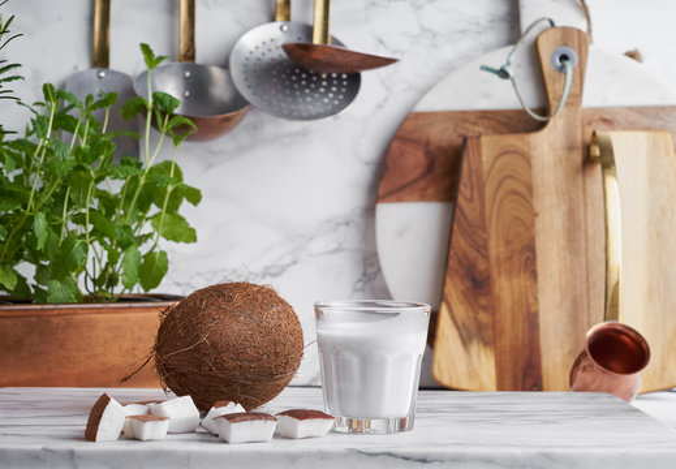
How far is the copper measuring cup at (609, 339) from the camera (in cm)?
96.6
